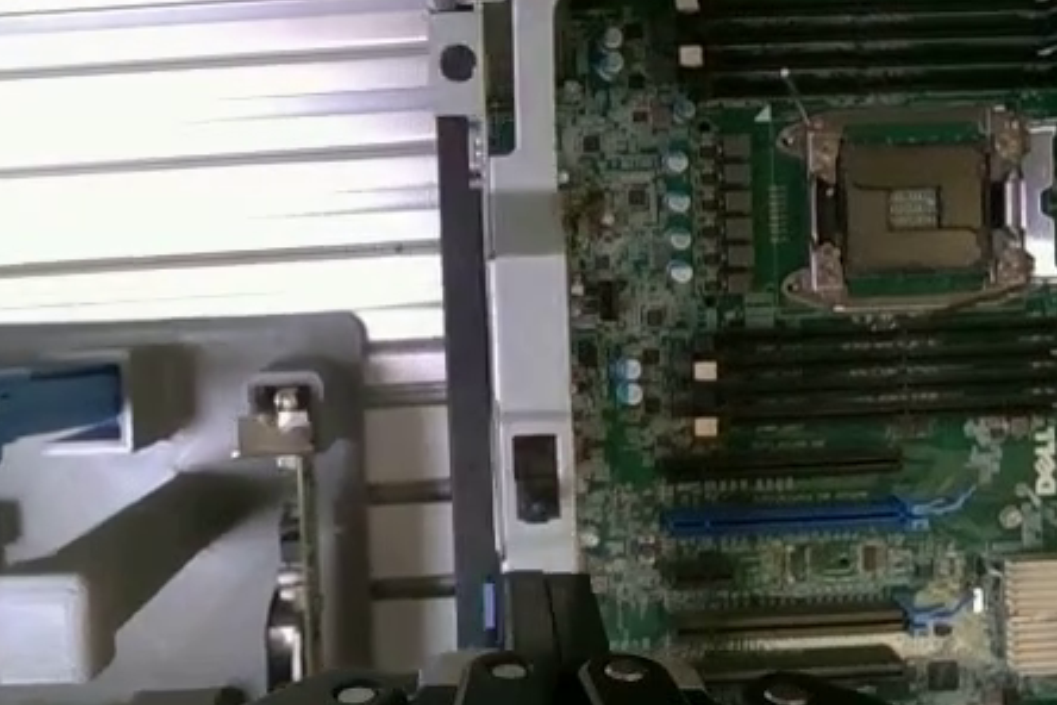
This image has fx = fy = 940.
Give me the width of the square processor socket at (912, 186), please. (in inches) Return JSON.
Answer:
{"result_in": 3.1}
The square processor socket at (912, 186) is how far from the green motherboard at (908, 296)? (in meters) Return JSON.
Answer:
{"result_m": 0.042}
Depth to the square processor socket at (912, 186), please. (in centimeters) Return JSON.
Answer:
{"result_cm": 35.6}
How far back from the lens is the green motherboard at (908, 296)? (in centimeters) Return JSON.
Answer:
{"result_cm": 35.7}
